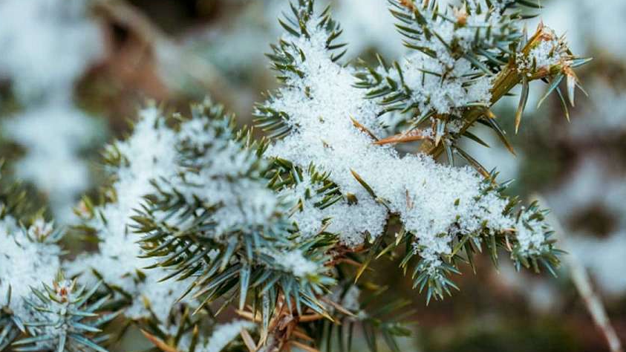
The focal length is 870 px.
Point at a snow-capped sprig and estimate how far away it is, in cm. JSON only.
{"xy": [376, 170], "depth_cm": 18.8}
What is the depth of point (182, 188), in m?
0.170
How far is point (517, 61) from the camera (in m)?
0.182
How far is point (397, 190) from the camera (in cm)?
18.6
